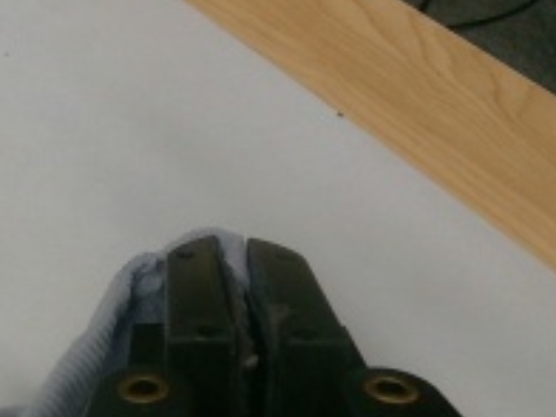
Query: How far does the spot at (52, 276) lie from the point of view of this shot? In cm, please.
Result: about 20.5 cm
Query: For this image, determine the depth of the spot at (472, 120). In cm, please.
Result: about 29.9 cm
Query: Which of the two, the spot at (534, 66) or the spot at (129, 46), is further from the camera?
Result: the spot at (534, 66)
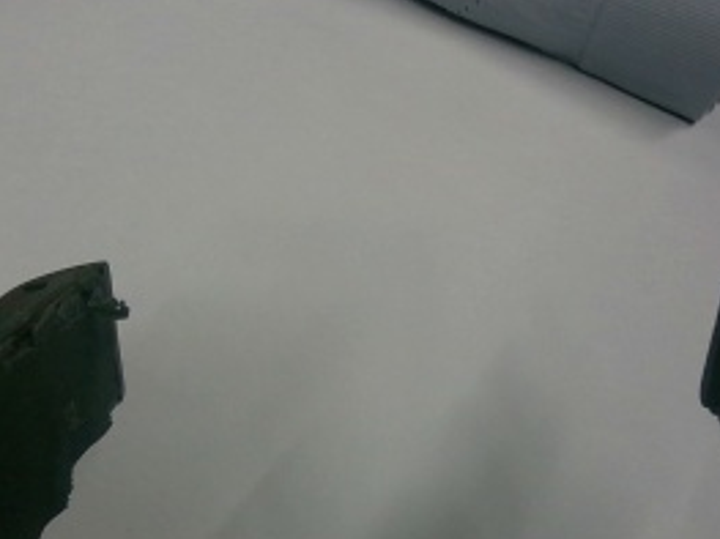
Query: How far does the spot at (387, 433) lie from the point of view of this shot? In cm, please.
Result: about 14.5 cm
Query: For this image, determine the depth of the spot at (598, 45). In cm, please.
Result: about 23.9 cm
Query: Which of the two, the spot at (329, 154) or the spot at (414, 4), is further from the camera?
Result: the spot at (414, 4)
